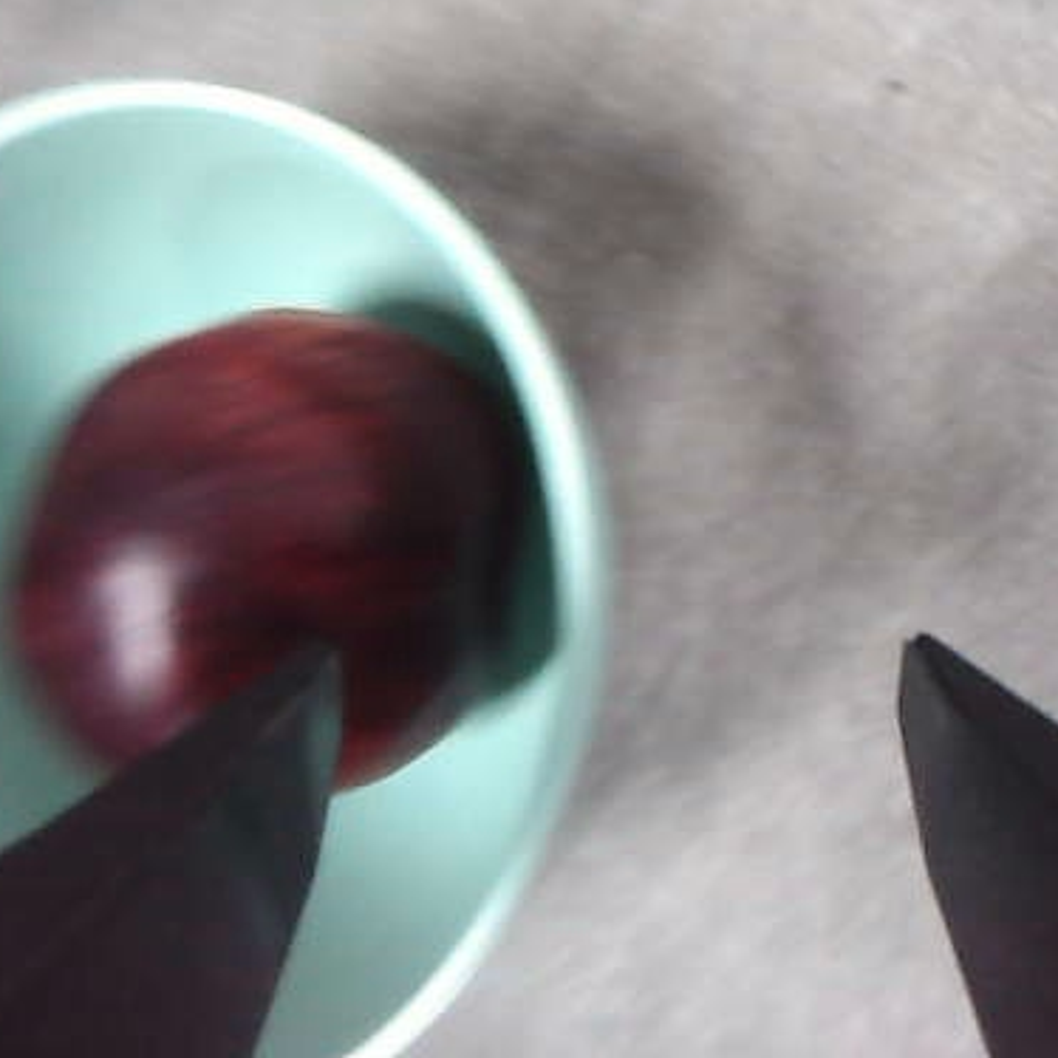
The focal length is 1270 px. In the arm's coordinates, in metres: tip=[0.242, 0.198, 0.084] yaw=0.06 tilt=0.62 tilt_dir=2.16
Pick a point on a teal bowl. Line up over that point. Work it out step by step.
Teal bowl: pixel (77, 224)
Going straight down, the gripper lands at: (761, 650)
Offset right in the picture ≈ -0.084 m
Offset up in the picture ≈ 0.056 m
Picture right, in the arm's axes = (cos(yaw), sin(yaw)) = (cos(0.06), sin(0.06)) = (0.998, 0.060)
Picture up, in the arm's axes = (-sin(yaw), cos(yaw)) = (-0.060, 0.998)
Move = offset right · picture right + offset up · picture up = -0.084 · (0.998, 0.060) + 0.056 · (-0.060, 0.998) = (-0.087, 0.051) m
Goal = tip + move = (0.242, 0.198) + (-0.087, 0.051) = (0.155, 0.249) m
Length of the move = √((-0.087)² + 0.051²) = 0.101 m
Lined up before the move (within 0.02 m)? 0.101 ≥ 0.02, so no
